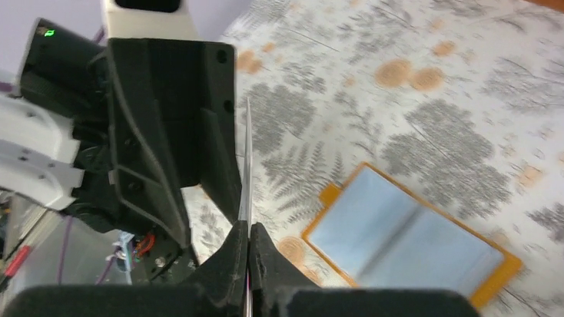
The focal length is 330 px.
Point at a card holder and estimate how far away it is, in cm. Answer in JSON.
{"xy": [390, 242], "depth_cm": 30.1}
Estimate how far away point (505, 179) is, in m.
0.271
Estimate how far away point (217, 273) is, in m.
0.086
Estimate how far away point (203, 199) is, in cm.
49.3
